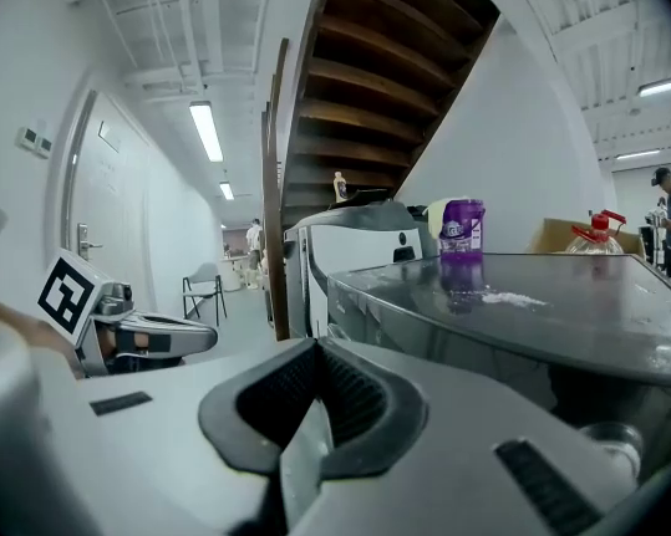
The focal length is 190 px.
Guess how far the purple bottle located at (462,228) is from the lens.
1: 0.9 metres
2: 0.5 metres
Answer:
2
Taking 1 metre as the threshold, is the point at (235,143) beyond it from the camera?
1: Yes
2: No
Answer:
1
Find the distance between the point at (328,187) and the camera.
1: 0.7 metres
2: 1.7 metres
3: 1.1 metres
Answer:
2
